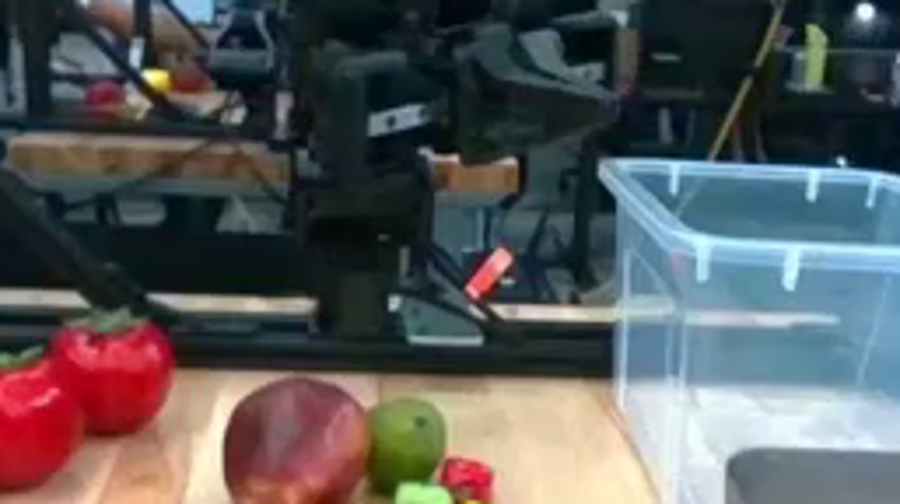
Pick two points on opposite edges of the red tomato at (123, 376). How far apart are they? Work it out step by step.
Physical size ≈ 6.3 cm
Opposite edges: (88, 320), (149, 418)
Size in the image = sqrt((149 - 88)^2 + (418 - 320)^2) = 115 px
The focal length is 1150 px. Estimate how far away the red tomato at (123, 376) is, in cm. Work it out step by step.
Depth = focal length * physical size / size in the image = 1150 * 6.3 / 115 = 63.0 cm
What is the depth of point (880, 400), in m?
0.510
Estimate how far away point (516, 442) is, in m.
0.660
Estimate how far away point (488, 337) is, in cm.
78.9
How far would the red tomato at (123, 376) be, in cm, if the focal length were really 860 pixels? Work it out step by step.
Depth = focal length * physical size / size in the image = 860 * 6.3 / 115 = 47.1 cm
